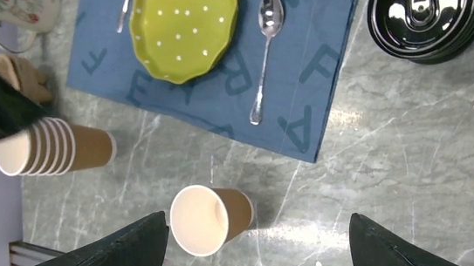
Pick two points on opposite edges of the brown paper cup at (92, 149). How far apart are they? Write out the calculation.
Actual size ≈ 6.6 cm
Edge pixels: (92, 128), (92, 167)
Size in the image = 167 - 128 = 39 px
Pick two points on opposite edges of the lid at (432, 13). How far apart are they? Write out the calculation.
Actual size ≈ 8.5 cm
Edge pixels: (368, 13), (470, 13)
Size in the image = 470 - 368 = 102 px
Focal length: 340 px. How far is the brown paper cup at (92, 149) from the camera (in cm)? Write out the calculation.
Distance from the camera = focal length * actual size / size in the image = 340 * 6.6 / 39 = 57.5 cm
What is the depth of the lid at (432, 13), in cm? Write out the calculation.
Distance from the camera = focal length * actual size / size in the image = 340 * 8.5 / 102 = 28.3 cm
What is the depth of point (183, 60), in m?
0.517
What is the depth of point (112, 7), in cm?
58.1
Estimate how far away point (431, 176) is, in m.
0.389
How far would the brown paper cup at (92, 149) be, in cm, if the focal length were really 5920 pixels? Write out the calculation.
Distance from the camera = focal length * actual size / size in the image = 5920 * 6.6 / 39 = 1001.8 cm
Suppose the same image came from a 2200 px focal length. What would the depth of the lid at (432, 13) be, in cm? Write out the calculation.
Distance from the camera = focal length * actual size / size in the image = 2200 * 8.5 / 102 = 183.3 cm
